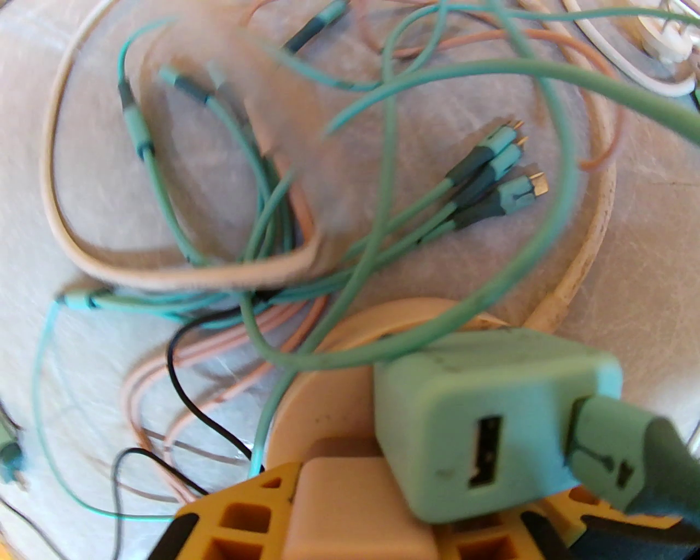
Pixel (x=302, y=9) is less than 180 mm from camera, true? Yes
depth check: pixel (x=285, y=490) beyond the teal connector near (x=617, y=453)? Yes
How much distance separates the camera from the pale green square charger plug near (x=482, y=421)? About 50 mm
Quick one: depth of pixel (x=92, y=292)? About 120 mm
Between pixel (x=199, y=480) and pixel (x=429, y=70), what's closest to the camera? Pixel (x=429, y=70)
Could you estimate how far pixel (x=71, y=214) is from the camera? About 133 mm
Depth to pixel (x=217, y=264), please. About 129 mm
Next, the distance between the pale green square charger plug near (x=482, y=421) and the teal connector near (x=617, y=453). About 23 mm
